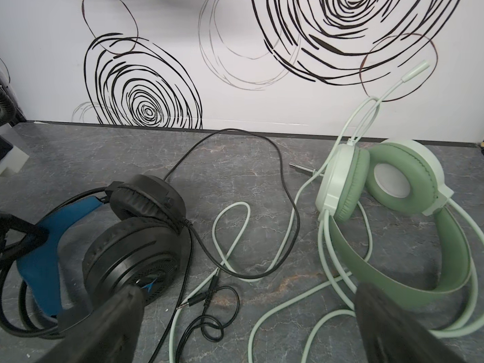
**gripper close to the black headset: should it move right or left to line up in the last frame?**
left

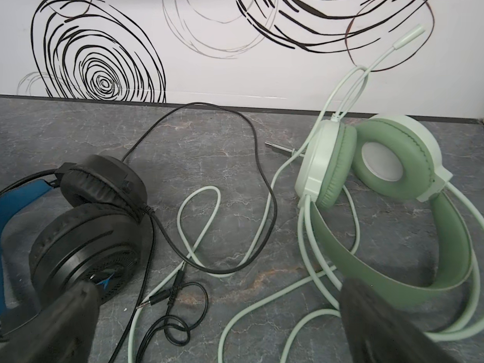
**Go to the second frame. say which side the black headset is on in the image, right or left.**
left

